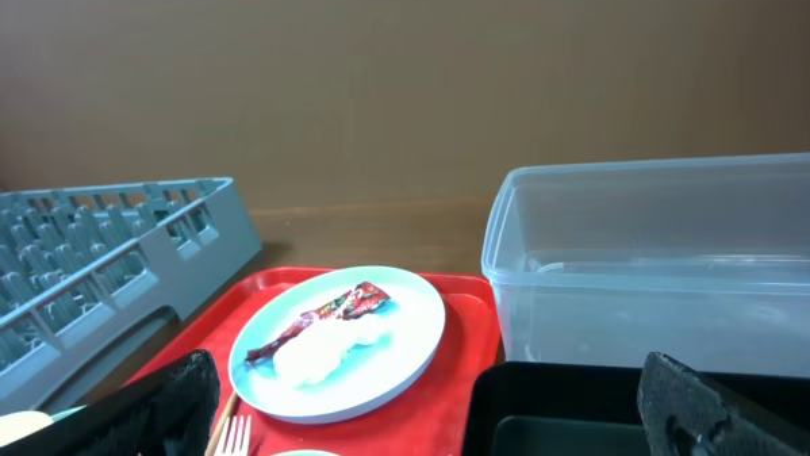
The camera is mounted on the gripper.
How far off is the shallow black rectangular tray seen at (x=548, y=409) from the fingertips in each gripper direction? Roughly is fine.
Right: 8 centimetres, down: 17 centimetres, forward: 14 centimetres.
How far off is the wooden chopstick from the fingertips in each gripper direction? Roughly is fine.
Left: 15 centimetres, down: 21 centimetres, forward: 18 centimetres.
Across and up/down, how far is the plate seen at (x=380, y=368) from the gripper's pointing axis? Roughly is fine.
Left: 4 centimetres, down: 18 centimetres.
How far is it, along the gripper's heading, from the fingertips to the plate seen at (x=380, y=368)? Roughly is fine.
19 centimetres.
